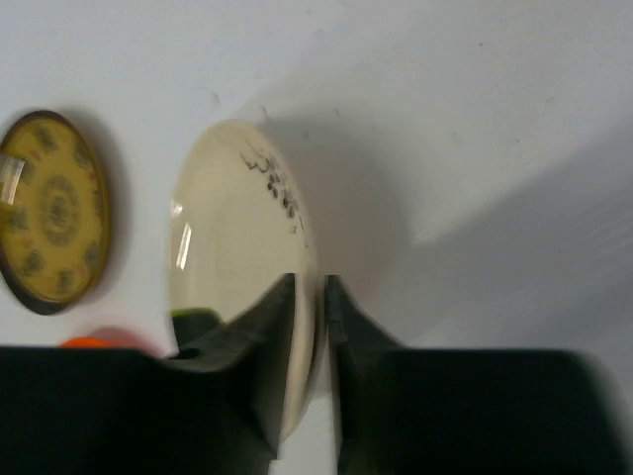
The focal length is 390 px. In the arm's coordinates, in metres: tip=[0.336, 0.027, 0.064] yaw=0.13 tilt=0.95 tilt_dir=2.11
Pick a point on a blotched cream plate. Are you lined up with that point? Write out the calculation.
Blotched cream plate: at (240, 228)
Where the gripper would land if lowered vertically: (359, 272)
Gap right in the image: about -0.061 m
Gap up in the image: about 0.021 m
Image right, in the arm's axes = (cos(yaw), sin(yaw)) = (cos(0.13), sin(0.13)) = (0.992, 0.130)
Image up, in the arm's axes = (-sin(yaw), cos(yaw)) = (-0.130, 0.992)
Move = gap right * image right + gap up * image up = -0.061 * (0.992, 0.130) + 0.021 * (-0.130, 0.992) = (-0.063, 0.013) m
Target = tip + move = (0.336, 0.027) + (-0.063, 0.013) = (0.273, 0.040) m
Distance to move = sqrt((-0.063)^2 + 0.013^2) = 0.064 m
Lined up (within 0.02 m)? 0.064 >= 0.02, so no
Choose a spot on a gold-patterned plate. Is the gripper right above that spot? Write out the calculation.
Gold-patterned plate: at (53, 203)
Where the gripper would land if lowered vertically: (359, 272)
Gap right in the image: about -0.248 m
Gap up in the image: about 0.038 m
Image right, in the arm's axes = (cos(yaw), sin(yaw)) = (cos(0.13), sin(0.13)) = (0.992, 0.130)
Image up, in the arm's axes = (-sin(yaw), cos(yaw)) = (-0.130, 0.992)
Move = gap right * image right + gap up * image up = -0.248 * (0.992, 0.130) + 0.038 * (-0.130, 0.992) = (-0.251, 0.005) m
Target = tip + move = (0.336, 0.027) + (-0.251, 0.005) = (0.085, 0.032) m
Distance to move = sqrt((-0.251)^2 + 0.005^2) = 0.251 m
Lined up (within 0.02 m)? 0.251 >= 0.02, so no
